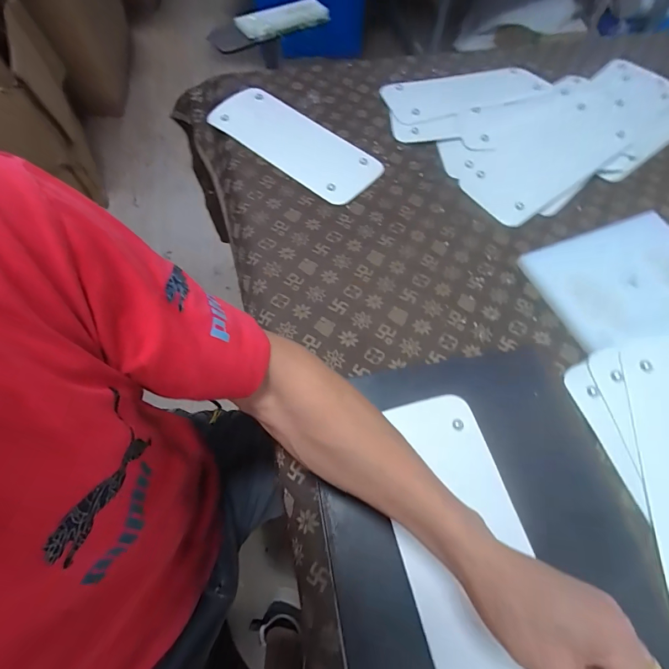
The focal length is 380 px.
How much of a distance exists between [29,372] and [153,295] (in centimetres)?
8.0

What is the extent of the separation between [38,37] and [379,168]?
1.35 metres

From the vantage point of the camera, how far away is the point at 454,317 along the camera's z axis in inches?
18.96

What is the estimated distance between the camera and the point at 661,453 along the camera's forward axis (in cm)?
39.6

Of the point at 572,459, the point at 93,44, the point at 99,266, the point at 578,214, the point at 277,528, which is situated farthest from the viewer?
the point at 93,44

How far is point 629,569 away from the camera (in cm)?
35.1

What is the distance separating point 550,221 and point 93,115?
5.359 feet

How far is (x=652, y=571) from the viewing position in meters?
0.35

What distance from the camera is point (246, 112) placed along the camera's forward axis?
0.62 meters

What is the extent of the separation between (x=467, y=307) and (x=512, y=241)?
0.449 ft

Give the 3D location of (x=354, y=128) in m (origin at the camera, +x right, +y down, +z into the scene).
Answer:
(0.033, -0.346, 0.637)

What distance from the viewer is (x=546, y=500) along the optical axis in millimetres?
380

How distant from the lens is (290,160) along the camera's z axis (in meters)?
0.58

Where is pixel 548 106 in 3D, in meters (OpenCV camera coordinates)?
(0.367, -0.390, 0.647)

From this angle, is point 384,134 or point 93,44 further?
point 93,44

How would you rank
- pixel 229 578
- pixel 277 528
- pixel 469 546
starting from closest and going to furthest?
pixel 469 546 < pixel 229 578 < pixel 277 528

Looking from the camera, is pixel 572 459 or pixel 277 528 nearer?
pixel 572 459

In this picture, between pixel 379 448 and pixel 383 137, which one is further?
pixel 383 137

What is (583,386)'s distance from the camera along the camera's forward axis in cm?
43.2

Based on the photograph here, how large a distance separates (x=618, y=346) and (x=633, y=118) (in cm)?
46.0

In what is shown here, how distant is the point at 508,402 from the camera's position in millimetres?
415

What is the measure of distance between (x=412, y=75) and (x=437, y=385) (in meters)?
0.57

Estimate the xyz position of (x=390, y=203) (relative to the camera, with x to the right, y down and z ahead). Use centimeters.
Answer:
(8.3, -19.3, 56.0)
